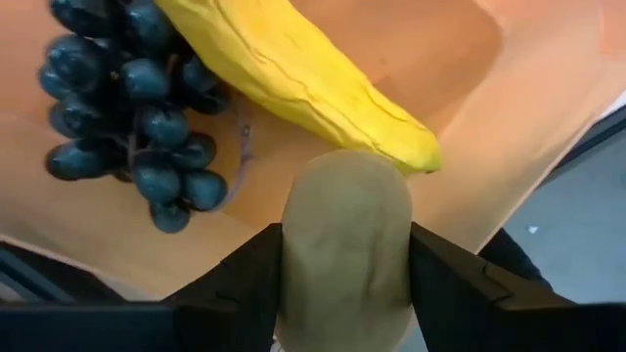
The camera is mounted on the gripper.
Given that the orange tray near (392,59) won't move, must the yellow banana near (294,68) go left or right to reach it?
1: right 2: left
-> 1
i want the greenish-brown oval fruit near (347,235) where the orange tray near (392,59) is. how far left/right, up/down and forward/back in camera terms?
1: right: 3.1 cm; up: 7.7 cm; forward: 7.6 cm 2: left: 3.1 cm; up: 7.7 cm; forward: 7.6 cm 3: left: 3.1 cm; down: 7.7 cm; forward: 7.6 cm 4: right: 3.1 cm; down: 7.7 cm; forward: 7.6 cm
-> 1
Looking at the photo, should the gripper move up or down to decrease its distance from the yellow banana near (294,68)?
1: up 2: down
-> 1
